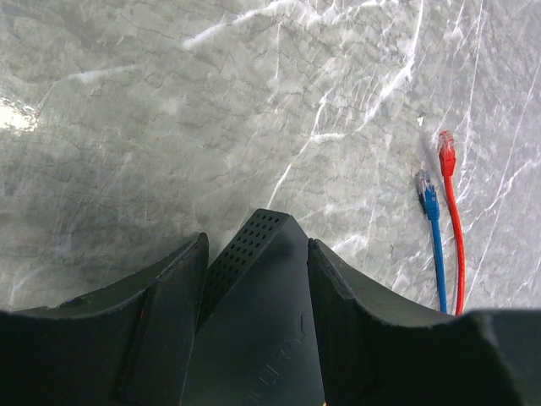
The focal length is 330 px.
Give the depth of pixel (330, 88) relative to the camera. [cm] Approx. 19.4 centimeters.
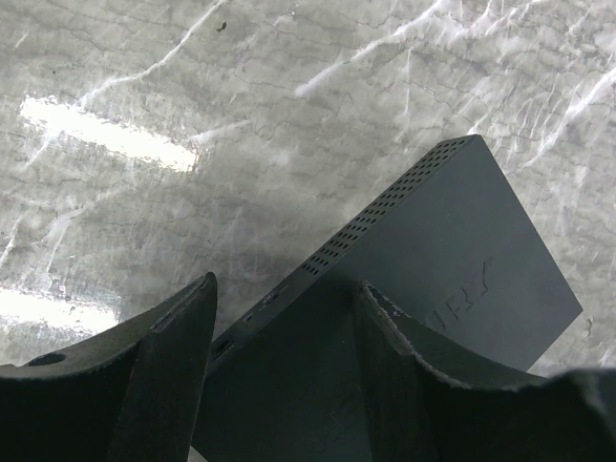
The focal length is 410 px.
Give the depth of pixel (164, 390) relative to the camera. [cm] Approx. 9.4 centimeters.
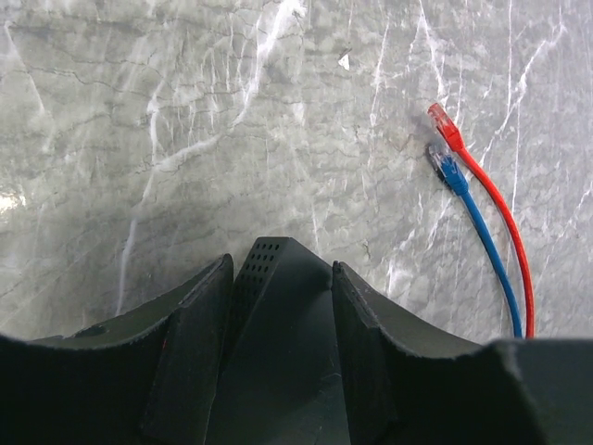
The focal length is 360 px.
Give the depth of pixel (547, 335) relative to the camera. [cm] Approx. 34.7 centimeters.
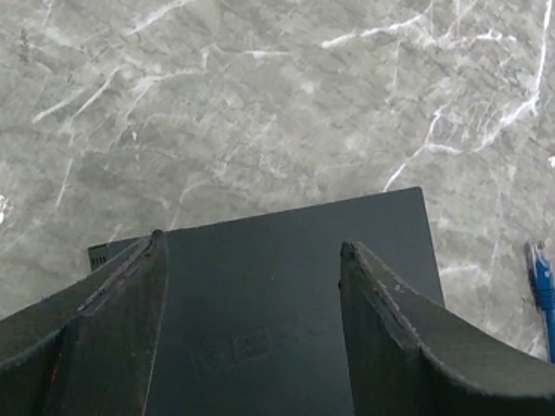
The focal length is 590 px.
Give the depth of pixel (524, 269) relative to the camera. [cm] Approx. 36.5 centimeters.
